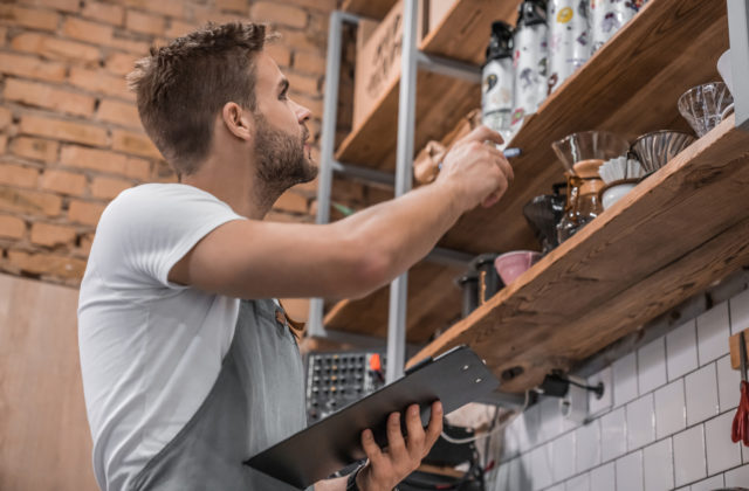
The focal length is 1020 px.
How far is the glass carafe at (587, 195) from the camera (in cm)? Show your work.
Endpoints: (584, 160), (592, 220)
Actual size: about 12.2 cm
Size in the image = sqrt((592 - 584)^2 + (220 - 160)^2) = 61 px
Distance from the camera = focal length * actual size / size in the image = 1020 * 12.2 / 61 = 204.0 cm
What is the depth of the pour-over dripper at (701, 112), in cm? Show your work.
Endpoints: (682, 118), (726, 86)
Actual size: about 9.3 cm
Size in the image = sqrt((726 - 682)^2 + (118 - 86)^2) = 54 px
Distance from the camera = focal length * actual size / size in the image = 1020 * 9.3 / 54 = 175.7 cm
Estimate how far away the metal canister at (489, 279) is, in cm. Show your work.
Endpoints: (482, 254), (490, 298)
Actual size: about 10.6 cm
Size in the image = sqrt((490 - 482)^2 + (298 - 254)^2) = 45 px
Distance from the camera = focal length * actual size / size in the image = 1020 * 10.6 / 45 = 240.3 cm
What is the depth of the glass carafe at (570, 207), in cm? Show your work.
Endpoints: (575, 177), (561, 243)
Actual size: about 13.8 cm
Size in the image = sqrt((575 - 561)^2 + (243 - 177)^2) = 67 px
Distance from the camera = focal length * actual size / size in the image = 1020 * 13.8 / 67 = 210.1 cm
